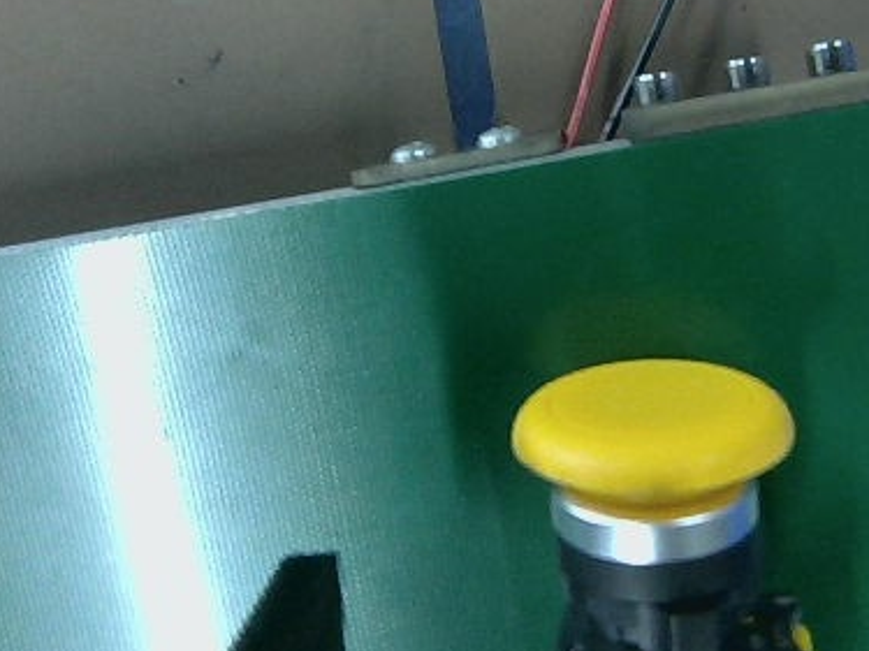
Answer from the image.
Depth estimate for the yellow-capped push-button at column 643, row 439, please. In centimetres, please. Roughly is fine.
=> Roughly 16 centimetres
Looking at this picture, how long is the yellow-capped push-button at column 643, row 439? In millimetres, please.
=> Roughly 42 millimetres
